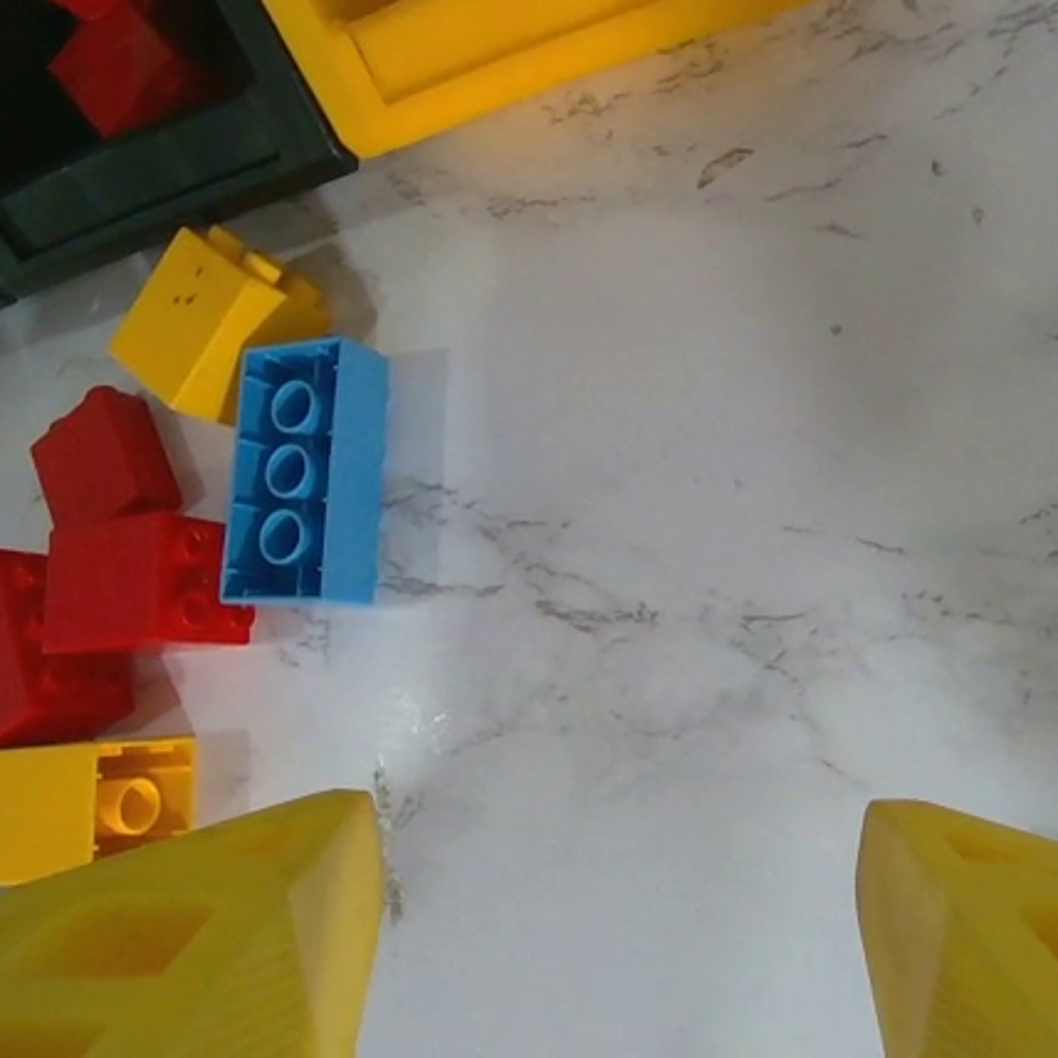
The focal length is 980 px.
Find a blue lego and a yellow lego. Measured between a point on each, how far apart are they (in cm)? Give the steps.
Blue lego: at (310, 470), depth ~ 23.1 cm
Yellow lego: at (208, 317), depth ~ 24.0 cm
Gap in the image plane ~ 4.7 cm
Depth gap = 24.0 - 23.1 = 0.9 cm
Straight-line distance = sqrt(gap in the image plane**2 + depth gap**2) = sqrt(4.7**2 + 0.9**2) = 4.8 cm
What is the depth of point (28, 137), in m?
0.280
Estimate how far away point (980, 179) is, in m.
0.205
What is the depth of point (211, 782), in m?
0.251
